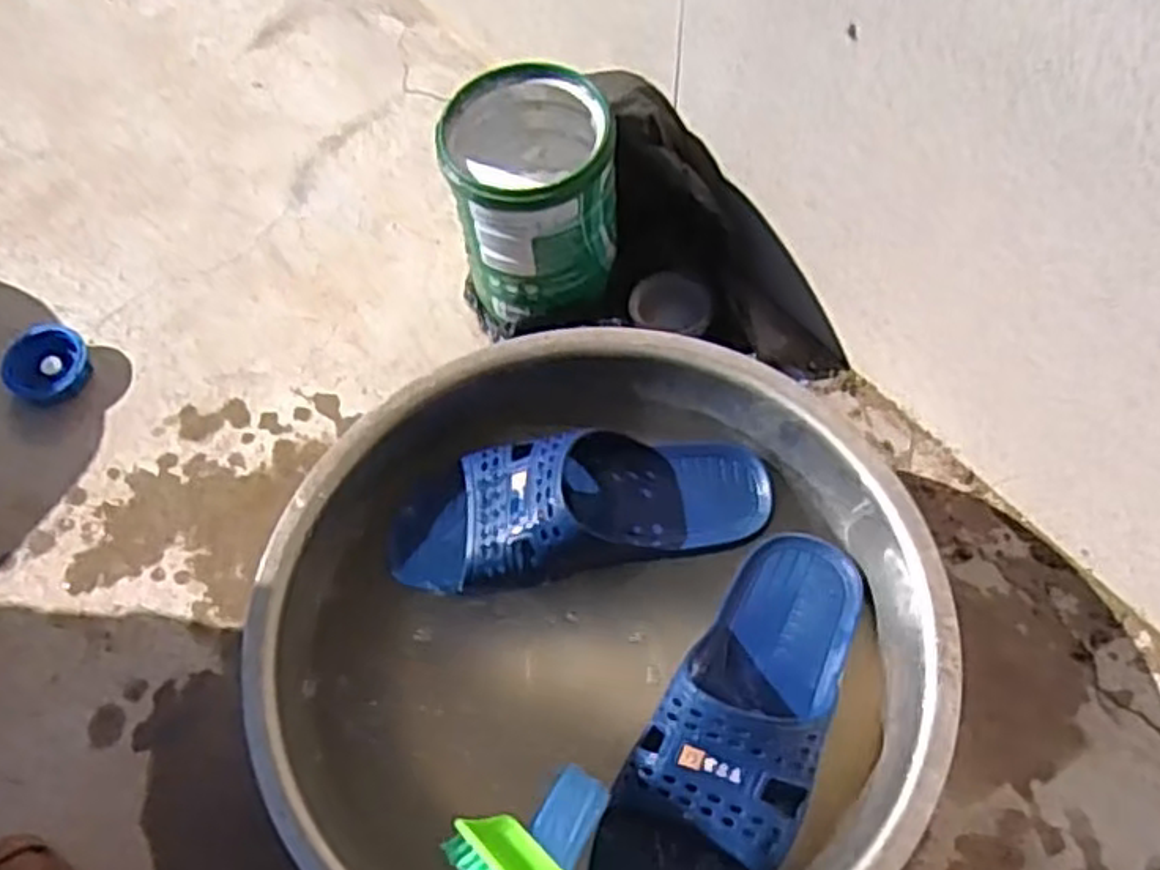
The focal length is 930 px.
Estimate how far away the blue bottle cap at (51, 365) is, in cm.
81.0
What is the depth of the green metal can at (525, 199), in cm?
74.3
